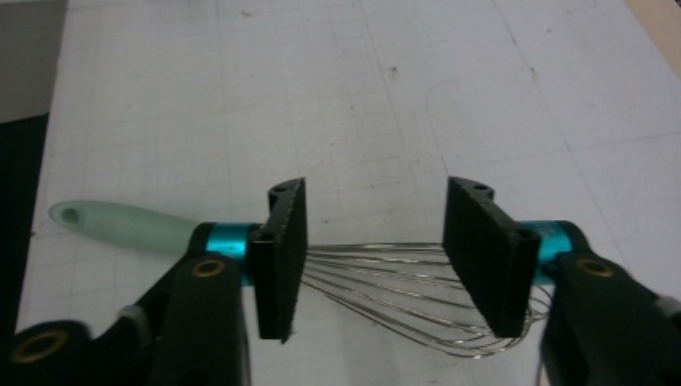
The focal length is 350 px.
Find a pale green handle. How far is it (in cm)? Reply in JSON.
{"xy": [130, 227], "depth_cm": 20.1}
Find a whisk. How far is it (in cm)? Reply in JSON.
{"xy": [394, 282], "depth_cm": 21.3}
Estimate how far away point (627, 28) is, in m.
0.32
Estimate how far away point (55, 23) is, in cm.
31.5
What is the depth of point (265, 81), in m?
0.27
